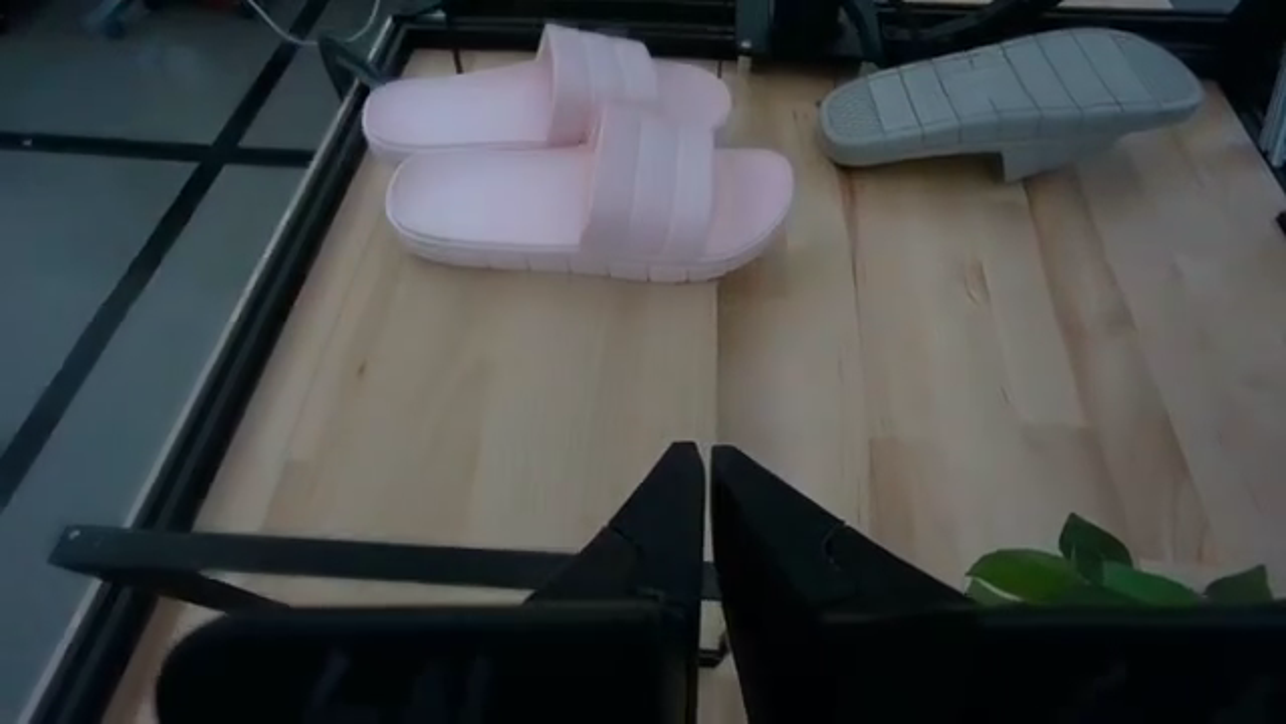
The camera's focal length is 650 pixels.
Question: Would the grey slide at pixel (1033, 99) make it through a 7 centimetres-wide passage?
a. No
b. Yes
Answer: a

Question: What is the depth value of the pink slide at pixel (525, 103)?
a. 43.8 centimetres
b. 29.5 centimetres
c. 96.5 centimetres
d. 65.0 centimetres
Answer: a

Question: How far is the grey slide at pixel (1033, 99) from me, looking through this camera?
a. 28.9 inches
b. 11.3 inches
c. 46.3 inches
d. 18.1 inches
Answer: d

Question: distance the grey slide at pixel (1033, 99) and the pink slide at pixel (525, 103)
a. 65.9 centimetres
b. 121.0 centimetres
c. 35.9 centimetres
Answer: c

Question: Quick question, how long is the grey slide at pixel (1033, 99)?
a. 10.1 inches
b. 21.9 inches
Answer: a

